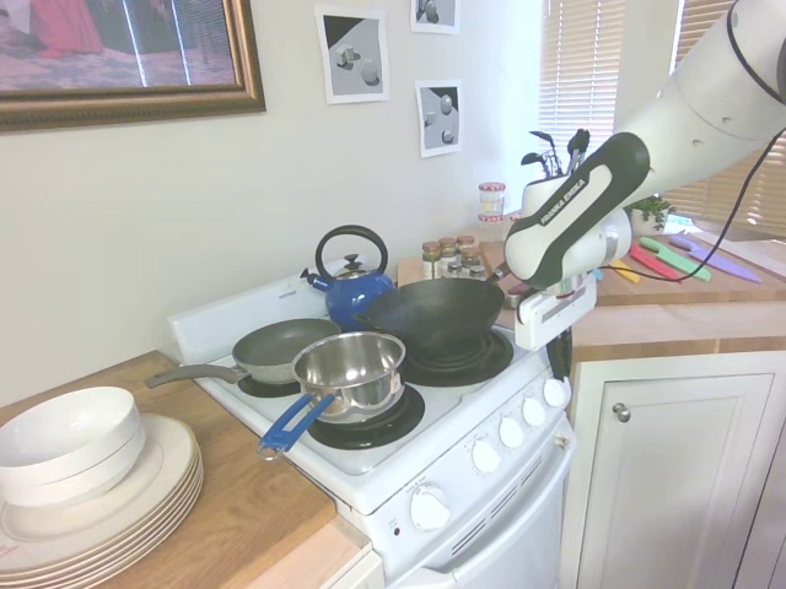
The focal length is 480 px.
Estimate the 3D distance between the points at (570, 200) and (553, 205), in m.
0.027
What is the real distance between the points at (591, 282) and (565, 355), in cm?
13.2
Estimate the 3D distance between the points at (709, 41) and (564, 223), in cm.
21.5
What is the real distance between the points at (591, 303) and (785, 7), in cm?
53.8
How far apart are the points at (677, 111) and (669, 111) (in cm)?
0.7
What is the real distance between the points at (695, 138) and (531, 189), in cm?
28.4
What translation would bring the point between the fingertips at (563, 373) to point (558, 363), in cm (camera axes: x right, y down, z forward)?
-1.5, -2.0, -1.7
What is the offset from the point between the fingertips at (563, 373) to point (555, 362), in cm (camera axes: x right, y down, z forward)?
-1.8, -2.2, -1.4
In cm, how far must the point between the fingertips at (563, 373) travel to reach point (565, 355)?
4.3
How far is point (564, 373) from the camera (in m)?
0.836
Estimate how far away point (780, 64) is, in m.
0.378
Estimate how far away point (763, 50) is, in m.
0.380
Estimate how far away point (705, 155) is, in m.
0.455
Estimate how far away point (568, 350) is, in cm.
83.0
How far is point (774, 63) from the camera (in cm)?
37.9
